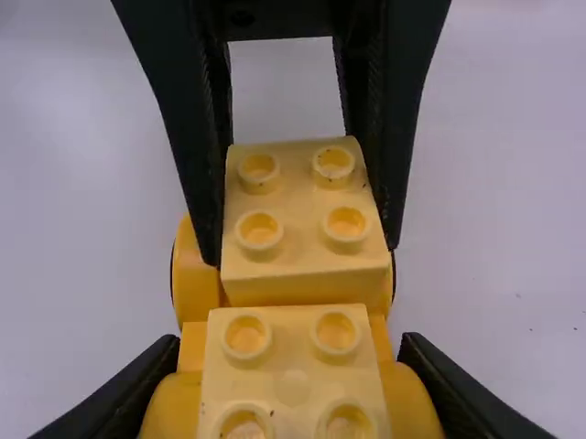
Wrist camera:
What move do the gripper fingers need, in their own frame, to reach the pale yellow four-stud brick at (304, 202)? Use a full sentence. The hand-frame displacement from the fingertips to the pale yellow four-stud brick at (304, 202) is 0 cm right, 4 cm up and 0 cm back.
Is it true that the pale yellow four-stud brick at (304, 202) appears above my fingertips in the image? Yes.
